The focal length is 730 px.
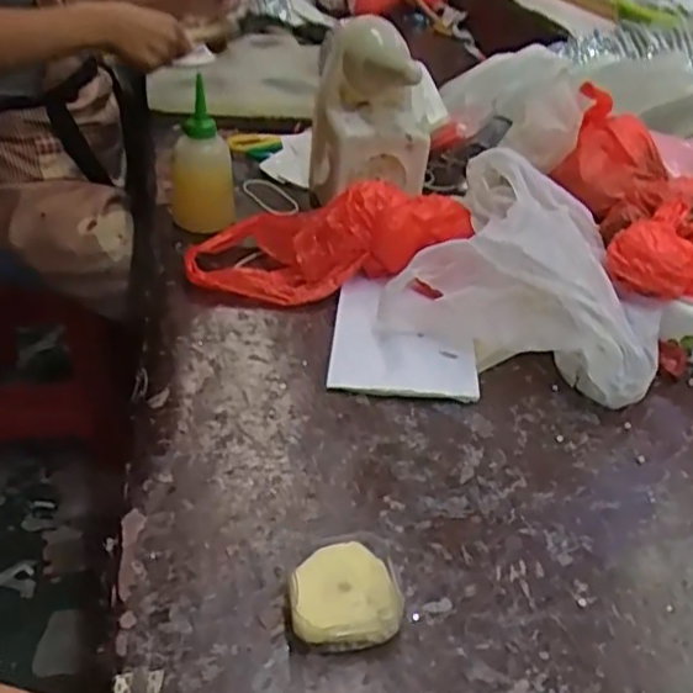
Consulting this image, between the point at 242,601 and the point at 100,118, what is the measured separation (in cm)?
96.2

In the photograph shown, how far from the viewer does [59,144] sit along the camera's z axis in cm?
109.4

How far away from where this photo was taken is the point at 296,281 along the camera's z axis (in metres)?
0.71

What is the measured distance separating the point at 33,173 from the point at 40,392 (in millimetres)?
478

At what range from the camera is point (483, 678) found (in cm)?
41.2

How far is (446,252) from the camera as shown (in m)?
0.62

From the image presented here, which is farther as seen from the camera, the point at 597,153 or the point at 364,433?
the point at 597,153

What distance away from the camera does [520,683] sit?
1.349 ft

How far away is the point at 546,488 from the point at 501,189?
0.36 metres

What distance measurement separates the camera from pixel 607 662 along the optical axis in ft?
1.40

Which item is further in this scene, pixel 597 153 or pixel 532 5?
pixel 532 5

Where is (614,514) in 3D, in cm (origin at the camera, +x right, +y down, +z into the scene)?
(19.2, 12.0, 52.3)

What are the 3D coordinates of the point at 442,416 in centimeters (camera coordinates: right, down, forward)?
(7.8, 5.7, 59.4)

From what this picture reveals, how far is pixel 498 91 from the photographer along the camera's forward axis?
3.407ft

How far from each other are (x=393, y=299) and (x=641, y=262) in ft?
0.72

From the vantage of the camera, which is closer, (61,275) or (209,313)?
(209,313)

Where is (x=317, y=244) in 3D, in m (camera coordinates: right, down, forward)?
(-0.029, -0.100, 0.720)

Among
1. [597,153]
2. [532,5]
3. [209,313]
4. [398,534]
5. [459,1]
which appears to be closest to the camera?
[398,534]

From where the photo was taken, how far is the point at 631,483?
0.55m

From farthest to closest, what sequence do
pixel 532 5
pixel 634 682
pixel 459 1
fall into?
pixel 459 1 > pixel 532 5 > pixel 634 682

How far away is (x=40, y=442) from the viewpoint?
1.46 meters

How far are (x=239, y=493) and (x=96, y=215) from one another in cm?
75.9

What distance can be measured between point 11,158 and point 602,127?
84.4 cm
